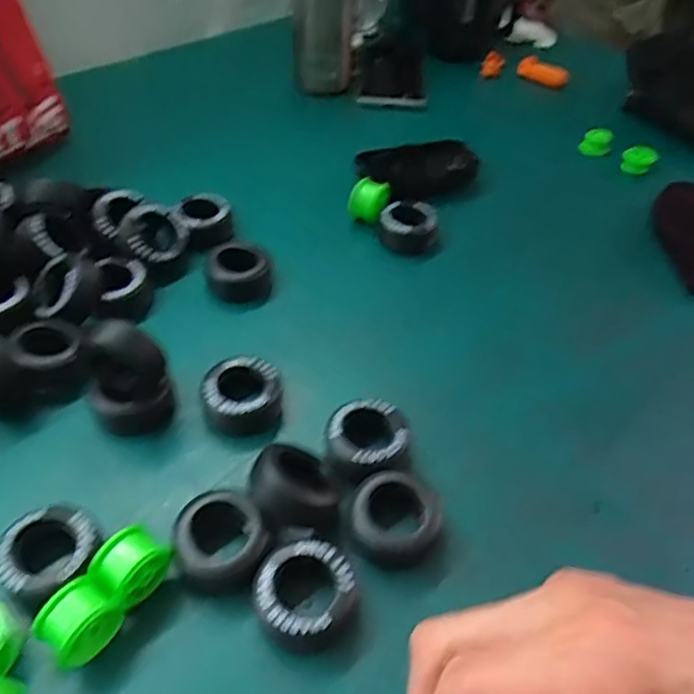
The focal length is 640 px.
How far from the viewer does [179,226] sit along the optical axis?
485 mm

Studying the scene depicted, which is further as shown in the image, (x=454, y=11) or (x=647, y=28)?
(x=647, y=28)

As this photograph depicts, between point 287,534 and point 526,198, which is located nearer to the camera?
point 287,534

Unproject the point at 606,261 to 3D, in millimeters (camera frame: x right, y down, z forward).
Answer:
(215, -71, 528)

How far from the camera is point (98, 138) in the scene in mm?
846

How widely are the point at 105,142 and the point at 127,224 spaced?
1.473 ft

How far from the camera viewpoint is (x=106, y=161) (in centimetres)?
86.2

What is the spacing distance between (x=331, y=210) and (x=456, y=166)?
1.059ft

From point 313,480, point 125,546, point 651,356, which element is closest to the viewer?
point 125,546

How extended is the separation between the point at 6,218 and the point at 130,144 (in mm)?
463

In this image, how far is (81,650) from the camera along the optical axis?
0.941ft

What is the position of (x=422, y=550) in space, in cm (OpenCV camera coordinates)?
(4.0, 10.6, 33.4)

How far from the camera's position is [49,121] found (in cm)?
57.4

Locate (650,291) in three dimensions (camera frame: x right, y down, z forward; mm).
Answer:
(246, -45, 517)

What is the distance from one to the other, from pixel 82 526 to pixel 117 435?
0.070m

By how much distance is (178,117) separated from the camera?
2.734 ft

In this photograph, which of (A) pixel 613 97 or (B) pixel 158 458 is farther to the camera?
(A) pixel 613 97

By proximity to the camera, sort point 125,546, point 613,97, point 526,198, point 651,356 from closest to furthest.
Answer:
point 125,546
point 651,356
point 526,198
point 613,97

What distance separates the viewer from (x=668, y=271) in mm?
524

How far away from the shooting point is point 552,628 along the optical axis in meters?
0.201

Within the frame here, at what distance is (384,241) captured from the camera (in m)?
0.514

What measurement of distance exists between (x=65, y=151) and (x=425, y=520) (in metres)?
0.748

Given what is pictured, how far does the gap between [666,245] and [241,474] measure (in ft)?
1.292
